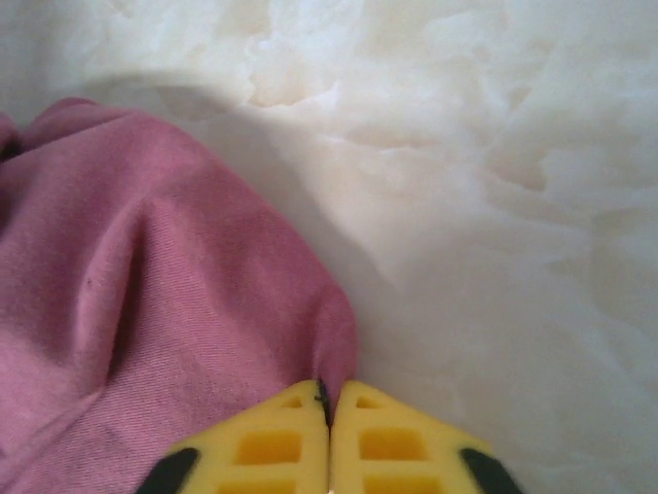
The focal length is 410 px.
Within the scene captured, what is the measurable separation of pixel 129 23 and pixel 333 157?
107mm

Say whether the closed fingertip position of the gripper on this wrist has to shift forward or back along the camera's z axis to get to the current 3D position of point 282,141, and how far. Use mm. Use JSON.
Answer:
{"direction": "forward", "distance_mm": 26}

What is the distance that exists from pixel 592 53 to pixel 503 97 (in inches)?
0.78

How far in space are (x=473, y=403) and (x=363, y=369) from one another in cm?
2.7

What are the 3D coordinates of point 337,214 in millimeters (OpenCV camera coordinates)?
(2, -10, 110)

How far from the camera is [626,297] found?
82 millimetres

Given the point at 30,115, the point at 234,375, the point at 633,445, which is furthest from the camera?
the point at 30,115

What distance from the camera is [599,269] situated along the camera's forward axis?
8.4cm

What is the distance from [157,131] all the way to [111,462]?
0.093 meters

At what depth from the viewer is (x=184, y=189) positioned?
10.2cm

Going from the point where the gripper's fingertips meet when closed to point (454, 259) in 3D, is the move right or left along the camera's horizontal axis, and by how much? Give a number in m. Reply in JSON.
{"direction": "right", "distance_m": 0.029}

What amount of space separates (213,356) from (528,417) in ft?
0.244

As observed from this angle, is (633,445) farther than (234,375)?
No

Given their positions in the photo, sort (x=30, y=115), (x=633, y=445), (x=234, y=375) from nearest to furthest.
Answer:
(x=633, y=445) < (x=234, y=375) < (x=30, y=115)

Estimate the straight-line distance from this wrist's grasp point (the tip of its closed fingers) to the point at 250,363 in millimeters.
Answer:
22

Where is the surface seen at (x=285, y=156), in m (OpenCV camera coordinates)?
(-0.013, -0.028, 0.118)

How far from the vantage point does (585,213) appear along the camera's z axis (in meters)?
0.086

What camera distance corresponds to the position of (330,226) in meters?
0.110

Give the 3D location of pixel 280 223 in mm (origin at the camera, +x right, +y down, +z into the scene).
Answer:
(-13, -7, 105)

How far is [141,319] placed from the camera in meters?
0.108

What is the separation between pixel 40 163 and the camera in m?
0.126

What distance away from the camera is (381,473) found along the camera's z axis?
0.058 meters

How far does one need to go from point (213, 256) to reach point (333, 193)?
36mm

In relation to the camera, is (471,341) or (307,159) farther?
(307,159)

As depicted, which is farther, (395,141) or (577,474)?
(395,141)

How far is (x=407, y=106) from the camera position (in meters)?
0.105

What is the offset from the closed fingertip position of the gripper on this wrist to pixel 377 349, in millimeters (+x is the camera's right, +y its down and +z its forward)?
(12, -11, 9)
